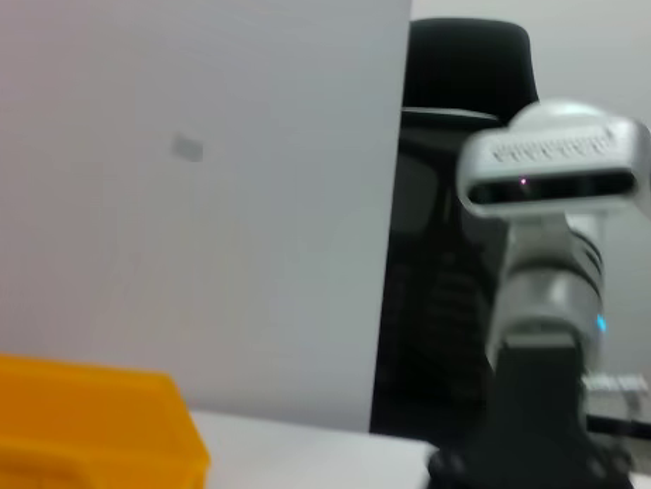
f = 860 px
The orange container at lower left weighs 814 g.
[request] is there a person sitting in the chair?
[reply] No, nobody is in the chair.
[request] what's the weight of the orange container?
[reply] 814 g
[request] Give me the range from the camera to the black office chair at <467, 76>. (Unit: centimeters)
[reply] It's 169.5 centimeters away.
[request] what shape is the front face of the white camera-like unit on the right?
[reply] Wide rounded rectangle
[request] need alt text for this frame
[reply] Blurry view of a robot arm with a camera-like head, a black chair behind it, a pale panel and an orange plastic container.
